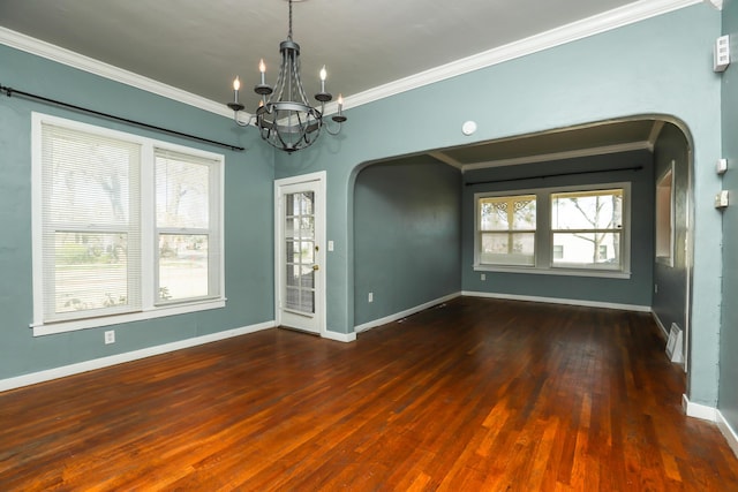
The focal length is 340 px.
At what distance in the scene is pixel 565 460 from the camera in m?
1.87

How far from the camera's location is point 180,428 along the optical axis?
7.27 feet

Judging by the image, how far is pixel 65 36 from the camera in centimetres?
273

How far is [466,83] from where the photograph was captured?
3.12 metres

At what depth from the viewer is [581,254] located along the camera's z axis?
20.5 ft

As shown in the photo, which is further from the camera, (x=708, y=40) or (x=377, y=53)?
(x=377, y=53)

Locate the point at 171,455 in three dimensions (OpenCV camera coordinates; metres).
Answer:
(-1.12, 1.19, 1.92)

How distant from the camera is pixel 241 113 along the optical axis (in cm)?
433

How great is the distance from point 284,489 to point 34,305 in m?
2.74

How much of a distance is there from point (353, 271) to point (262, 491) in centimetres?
276

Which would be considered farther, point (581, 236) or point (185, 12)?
point (581, 236)

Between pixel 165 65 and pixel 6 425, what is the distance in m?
3.07

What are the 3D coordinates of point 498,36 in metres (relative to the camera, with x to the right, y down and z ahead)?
(1.06, -1.72, 2.76)

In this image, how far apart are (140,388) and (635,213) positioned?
727cm

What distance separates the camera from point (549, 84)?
2.72m

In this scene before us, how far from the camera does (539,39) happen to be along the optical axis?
2740mm

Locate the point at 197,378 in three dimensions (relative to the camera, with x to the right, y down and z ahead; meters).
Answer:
(-1.52, 1.18, 3.00)

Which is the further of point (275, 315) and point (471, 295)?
point (471, 295)

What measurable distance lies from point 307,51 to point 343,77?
56 cm

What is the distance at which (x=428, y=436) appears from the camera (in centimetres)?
211

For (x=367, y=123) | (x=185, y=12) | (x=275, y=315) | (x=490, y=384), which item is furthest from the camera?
(x=275, y=315)

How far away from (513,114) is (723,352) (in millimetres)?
2181

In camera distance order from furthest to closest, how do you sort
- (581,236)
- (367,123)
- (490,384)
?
(581,236) > (367,123) > (490,384)
